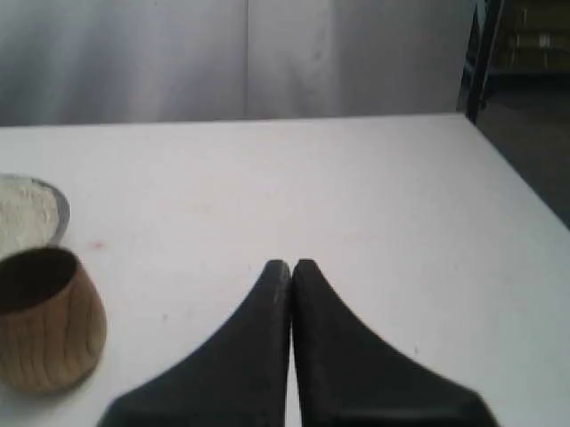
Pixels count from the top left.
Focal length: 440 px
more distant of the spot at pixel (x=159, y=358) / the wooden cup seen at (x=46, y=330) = spot at pixel (x=159, y=358)
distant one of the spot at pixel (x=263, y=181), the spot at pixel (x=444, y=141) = spot at pixel (x=444, y=141)
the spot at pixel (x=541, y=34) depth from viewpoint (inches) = 95.9
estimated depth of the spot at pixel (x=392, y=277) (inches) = 15.4
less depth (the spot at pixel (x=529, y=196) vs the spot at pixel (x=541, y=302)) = spot at pixel (x=541, y=302)
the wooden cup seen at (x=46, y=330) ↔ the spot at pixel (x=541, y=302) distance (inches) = 14.5
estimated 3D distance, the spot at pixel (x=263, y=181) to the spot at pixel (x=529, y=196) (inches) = 12.0
